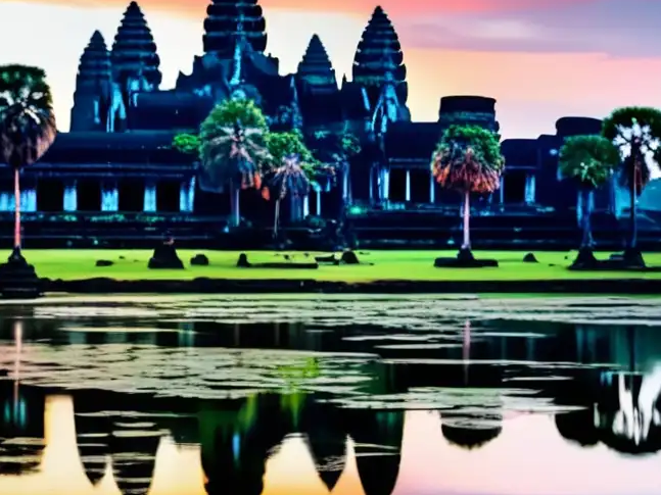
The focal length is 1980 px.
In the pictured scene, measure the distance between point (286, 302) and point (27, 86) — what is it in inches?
836

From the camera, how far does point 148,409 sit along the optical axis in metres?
18.7

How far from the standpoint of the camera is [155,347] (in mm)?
27161

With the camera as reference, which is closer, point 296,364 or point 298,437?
point 298,437

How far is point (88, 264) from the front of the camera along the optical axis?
222 ft

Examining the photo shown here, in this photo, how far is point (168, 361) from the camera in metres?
24.5

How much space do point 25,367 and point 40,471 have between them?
900 cm

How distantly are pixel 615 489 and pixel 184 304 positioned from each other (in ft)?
89.9

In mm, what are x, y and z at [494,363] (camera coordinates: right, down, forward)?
(2040, 1446, 24643)

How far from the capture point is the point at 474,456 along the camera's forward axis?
15677 mm

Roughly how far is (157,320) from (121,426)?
16979 mm

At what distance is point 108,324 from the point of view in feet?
109

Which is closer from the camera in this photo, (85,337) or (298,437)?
(298,437)

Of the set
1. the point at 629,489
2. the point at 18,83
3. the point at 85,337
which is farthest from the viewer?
the point at 18,83

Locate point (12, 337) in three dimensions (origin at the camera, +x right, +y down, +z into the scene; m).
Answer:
(-4.77, 1.35, 29.55)

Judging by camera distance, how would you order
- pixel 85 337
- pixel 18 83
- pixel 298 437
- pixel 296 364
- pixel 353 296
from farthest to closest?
pixel 18 83, pixel 353 296, pixel 85 337, pixel 296 364, pixel 298 437

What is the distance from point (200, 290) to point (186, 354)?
2302 cm

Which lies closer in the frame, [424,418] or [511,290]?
[424,418]

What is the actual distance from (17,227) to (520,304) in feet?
76.7

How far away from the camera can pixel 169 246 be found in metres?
63.3

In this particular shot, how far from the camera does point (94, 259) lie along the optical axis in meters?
73.6

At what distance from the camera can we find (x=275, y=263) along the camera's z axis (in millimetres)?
67355

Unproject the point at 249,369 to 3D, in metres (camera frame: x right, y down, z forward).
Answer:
(-0.95, 1.45, 23.35)
